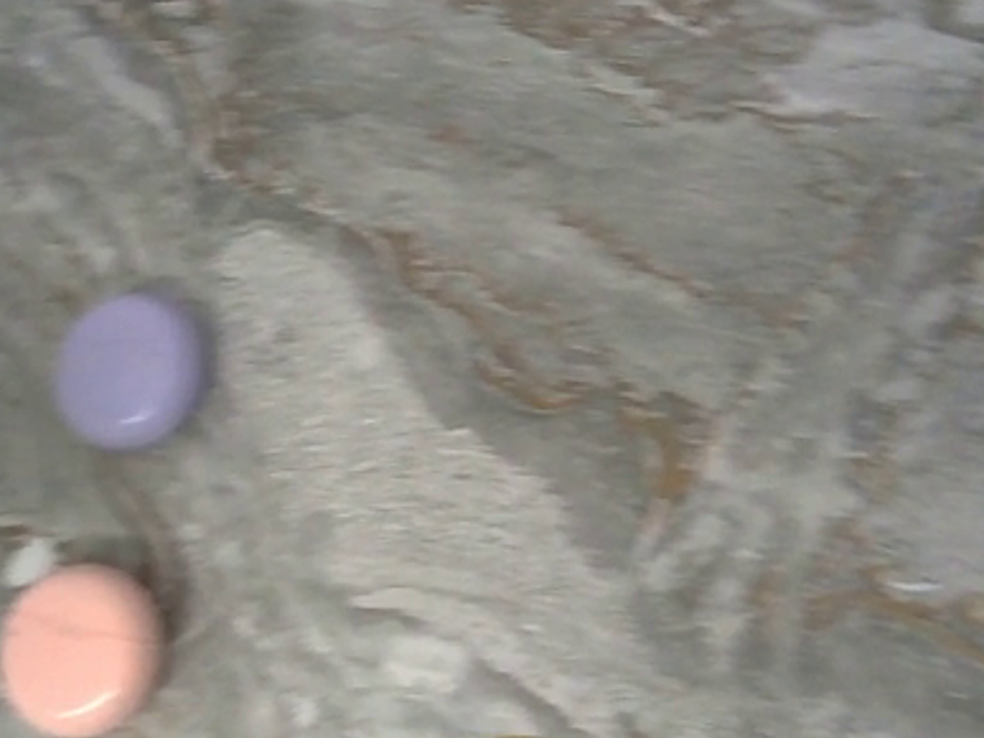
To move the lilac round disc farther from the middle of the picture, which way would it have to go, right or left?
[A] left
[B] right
A
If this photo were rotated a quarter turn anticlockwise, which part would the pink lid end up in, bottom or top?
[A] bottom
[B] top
A
